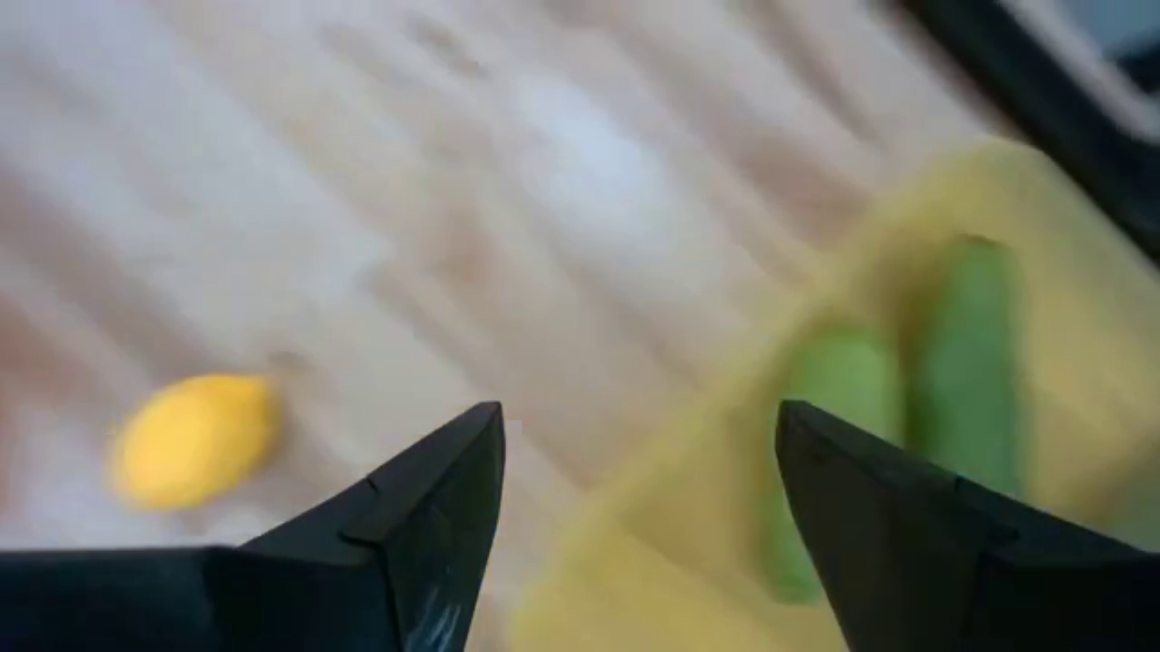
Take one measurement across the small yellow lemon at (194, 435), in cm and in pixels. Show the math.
True size ≈ 5.3 cm
Opposite edges: (194, 377), (194, 504)
Size in pixels = 504 - 377 = 127 px
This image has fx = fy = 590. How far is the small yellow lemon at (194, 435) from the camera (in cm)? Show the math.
Distance from the camera = focal length × true size / size in pixels = 590 × 5.3 / 127 = 24.6 cm
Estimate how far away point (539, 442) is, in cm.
27.7
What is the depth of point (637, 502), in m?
0.279
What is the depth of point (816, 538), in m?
0.092
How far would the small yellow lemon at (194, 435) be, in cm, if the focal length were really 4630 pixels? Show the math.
Distance from the camera = focal length × true size / size in pixels = 4630 × 5.3 / 127 = 193.2 cm
